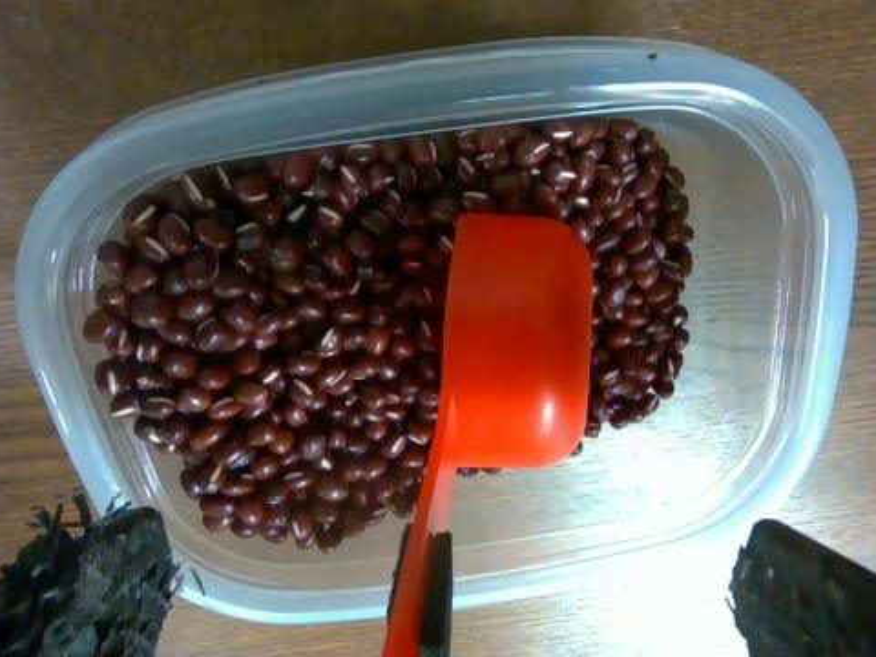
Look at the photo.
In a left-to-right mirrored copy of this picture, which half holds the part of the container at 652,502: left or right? left
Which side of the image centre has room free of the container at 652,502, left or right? left
